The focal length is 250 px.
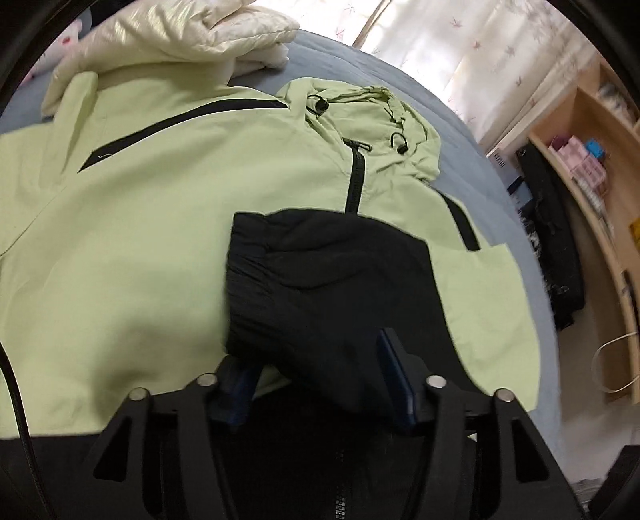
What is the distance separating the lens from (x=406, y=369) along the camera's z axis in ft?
0.282

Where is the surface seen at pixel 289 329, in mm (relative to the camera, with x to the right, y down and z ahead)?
(-16, 32, 133)

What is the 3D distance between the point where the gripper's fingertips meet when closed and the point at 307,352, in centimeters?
1.2

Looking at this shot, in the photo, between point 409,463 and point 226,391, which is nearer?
point 226,391

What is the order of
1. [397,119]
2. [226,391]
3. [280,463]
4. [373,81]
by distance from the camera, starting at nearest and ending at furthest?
[226,391], [280,463], [397,119], [373,81]

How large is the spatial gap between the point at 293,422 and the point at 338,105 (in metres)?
0.363

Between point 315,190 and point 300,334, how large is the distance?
116 mm

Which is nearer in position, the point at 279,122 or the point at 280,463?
the point at 280,463

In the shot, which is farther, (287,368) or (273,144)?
(273,144)

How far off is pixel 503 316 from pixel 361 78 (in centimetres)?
56.0

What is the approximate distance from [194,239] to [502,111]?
129.7 cm

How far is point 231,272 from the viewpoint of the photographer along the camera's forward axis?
0.451 ft

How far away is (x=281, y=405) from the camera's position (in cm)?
11.9

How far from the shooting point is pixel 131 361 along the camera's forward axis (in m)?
0.095

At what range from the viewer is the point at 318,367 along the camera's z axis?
0.131 metres

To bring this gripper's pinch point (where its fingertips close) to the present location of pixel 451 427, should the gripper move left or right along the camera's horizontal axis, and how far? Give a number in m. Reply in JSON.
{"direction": "right", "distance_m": 0.038}

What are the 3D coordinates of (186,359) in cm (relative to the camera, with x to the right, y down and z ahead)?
(-7.0, 4.6, 11.1)

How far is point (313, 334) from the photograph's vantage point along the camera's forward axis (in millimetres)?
139

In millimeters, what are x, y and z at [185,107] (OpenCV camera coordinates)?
(-122, -152, 164)

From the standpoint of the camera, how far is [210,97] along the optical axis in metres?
0.179

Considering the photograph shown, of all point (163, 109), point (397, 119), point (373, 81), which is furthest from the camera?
point (373, 81)

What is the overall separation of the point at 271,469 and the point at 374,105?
0.485 m

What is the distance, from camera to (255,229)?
0.508 feet

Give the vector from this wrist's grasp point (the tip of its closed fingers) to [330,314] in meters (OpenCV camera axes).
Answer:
(0.008, -0.008, 0.024)

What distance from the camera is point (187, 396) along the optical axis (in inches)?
2.58

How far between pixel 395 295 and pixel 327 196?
0.317 feet

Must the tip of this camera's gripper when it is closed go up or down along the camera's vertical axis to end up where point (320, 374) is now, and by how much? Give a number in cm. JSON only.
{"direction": "down", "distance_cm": 2.3}
